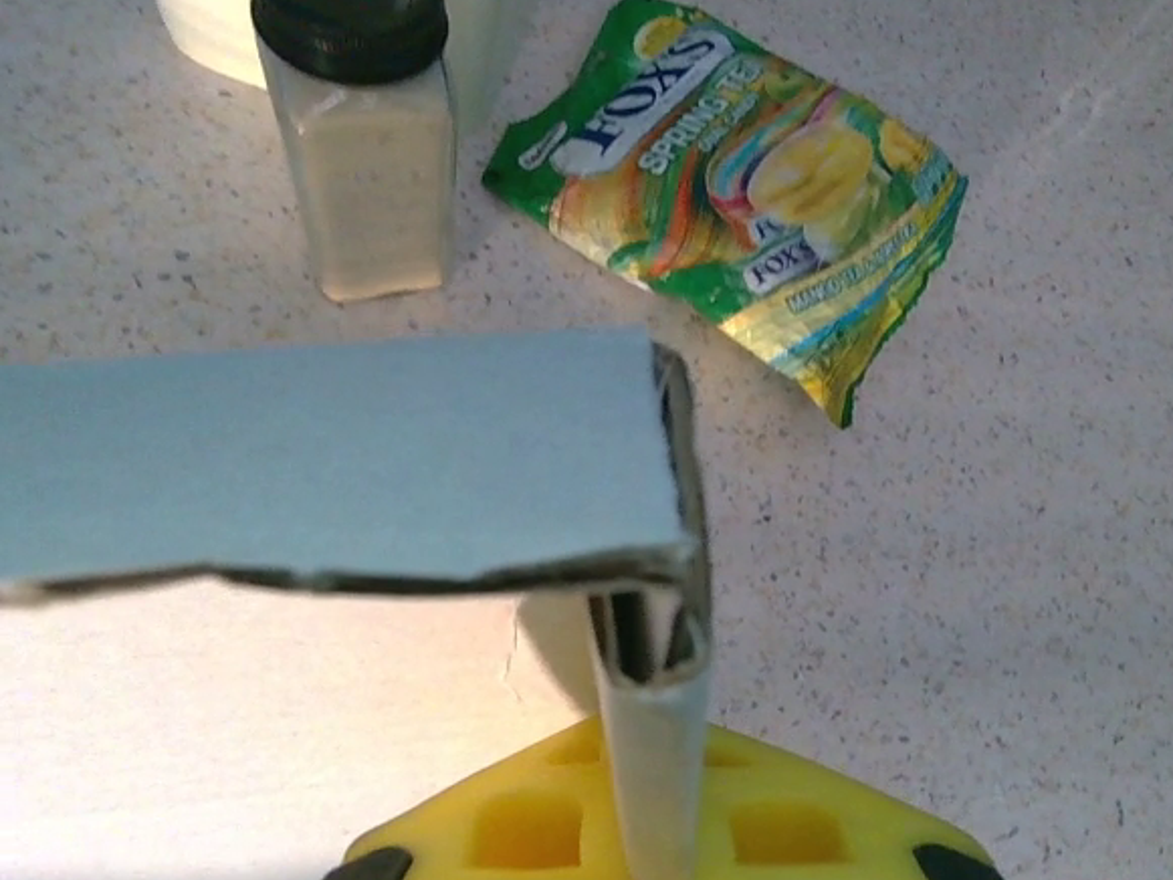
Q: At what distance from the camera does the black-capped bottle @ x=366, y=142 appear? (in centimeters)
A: 19.3 centimeters
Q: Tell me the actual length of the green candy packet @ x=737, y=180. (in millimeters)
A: 156 millimeters
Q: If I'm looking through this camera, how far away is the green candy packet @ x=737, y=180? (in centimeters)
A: 27.1 centimeters
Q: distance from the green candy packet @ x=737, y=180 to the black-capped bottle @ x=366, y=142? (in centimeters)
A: 12.8 centimeters
